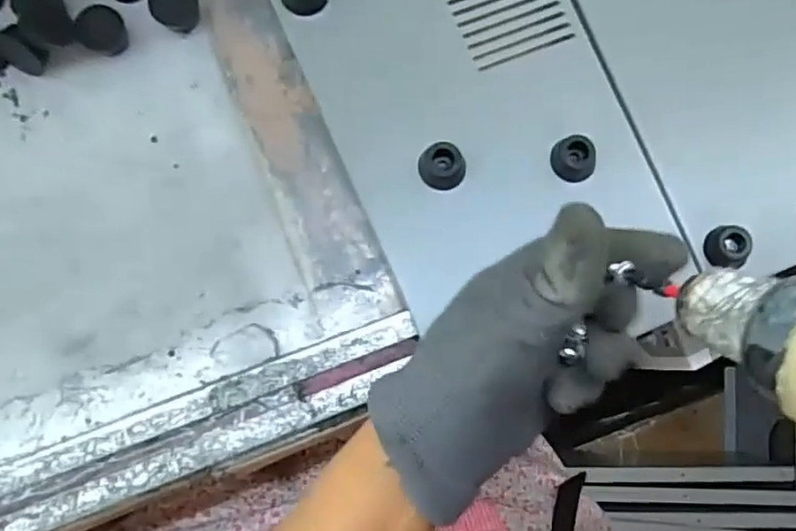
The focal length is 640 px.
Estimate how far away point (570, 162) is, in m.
0.338
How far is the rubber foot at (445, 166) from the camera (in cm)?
33.8
